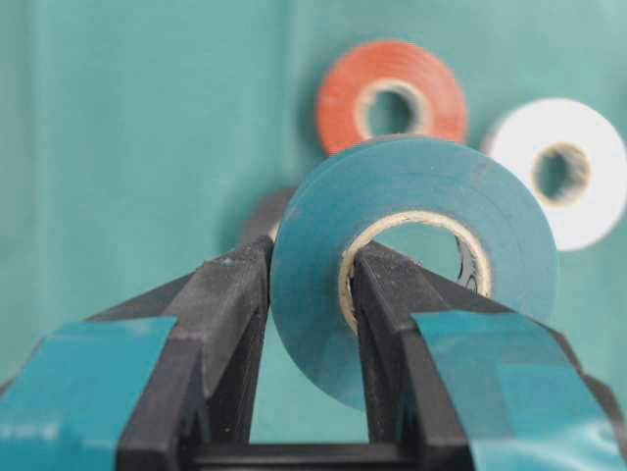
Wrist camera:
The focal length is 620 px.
Prompt: Length of the straight line joining the teal tape at pixel (315, 260) and the spot at (486, 329) in cm?
Response: approx. 5.4 centimetres

Prompt: Please compare the spot at (326, 252) and the spot at (486, 329) and say which is nearer to the camera.
Response: the spot at (486, 329)

Prompt: Please tell me the depth of the teal tape at pixel (315, 260) as seen from the camera. In cm, please.
Response: approx. 13.5 centimetres

Prompt: What's the z-distance of the spot at (135, 429) from the camera in cm?
Response: approx. 6.7 centimetres

Prompt: Looking at this photo, what's the depth of the spot at (67, 31) in cm?
Response: approx. 31.1 centimetres

